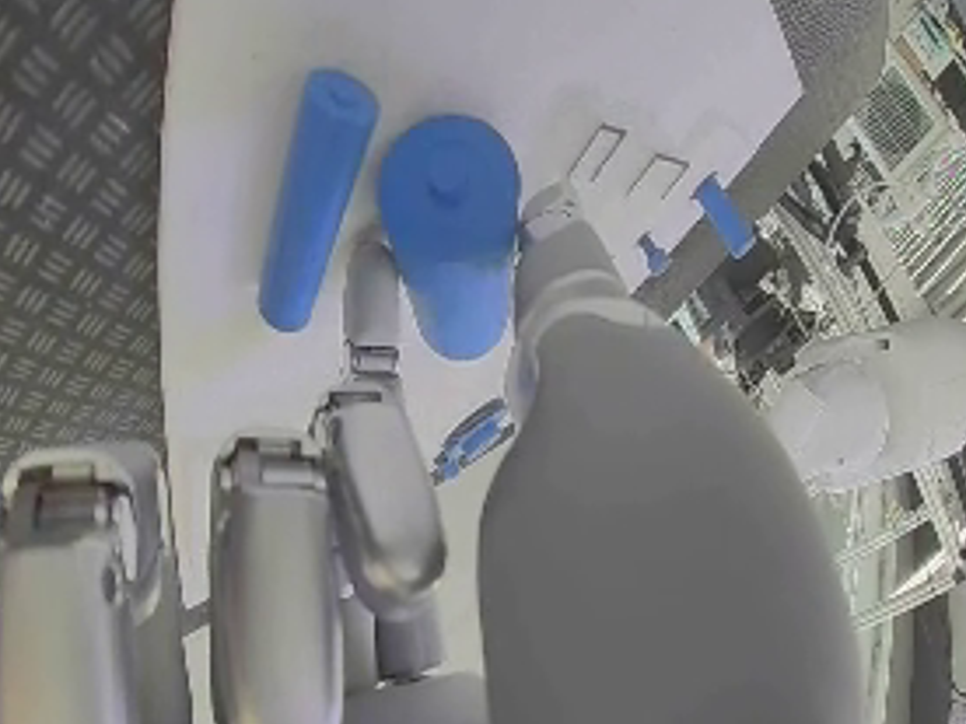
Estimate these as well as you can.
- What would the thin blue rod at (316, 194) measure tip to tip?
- Around 50 mm long.
